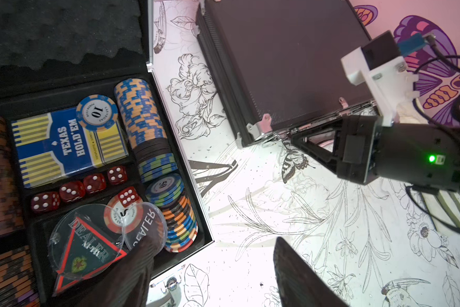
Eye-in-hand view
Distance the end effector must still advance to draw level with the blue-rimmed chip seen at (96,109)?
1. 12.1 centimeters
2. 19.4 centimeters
1. 12.1 centimeters
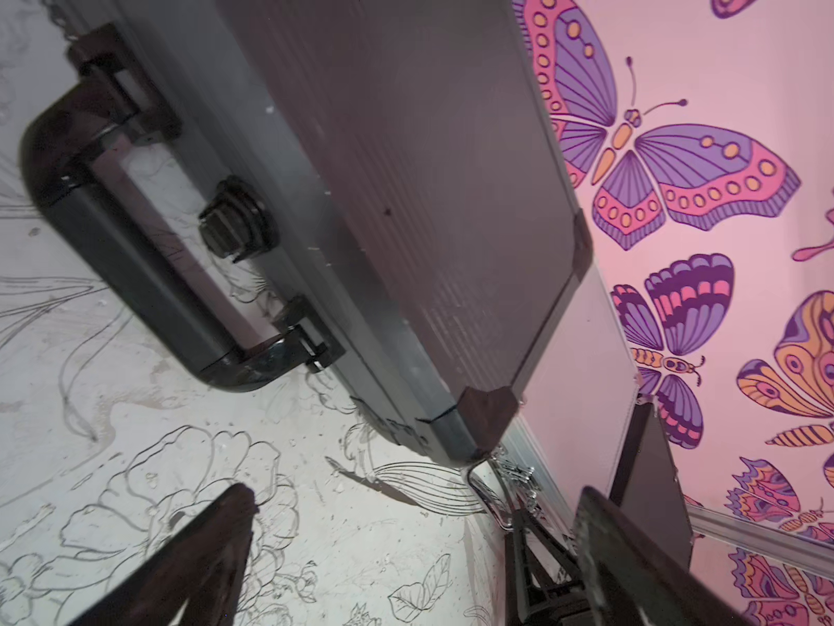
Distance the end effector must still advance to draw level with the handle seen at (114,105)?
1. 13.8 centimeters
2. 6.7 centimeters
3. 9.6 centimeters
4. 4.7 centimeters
3. 9.6 centimeters
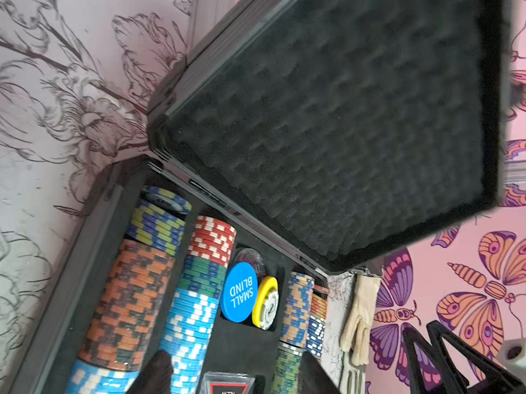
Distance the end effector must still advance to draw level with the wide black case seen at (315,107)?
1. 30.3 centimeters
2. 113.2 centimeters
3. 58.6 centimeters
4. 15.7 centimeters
4. 15.7 centimeters
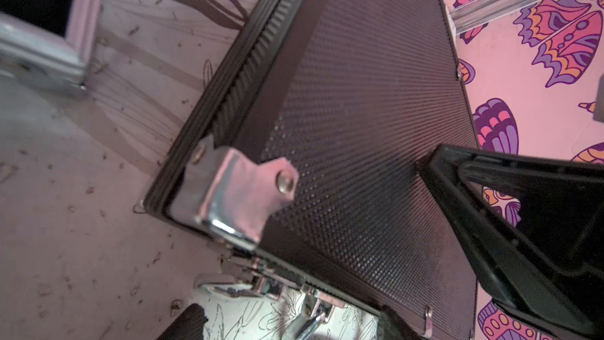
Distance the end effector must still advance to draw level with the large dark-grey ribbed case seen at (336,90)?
2.3 centimeters
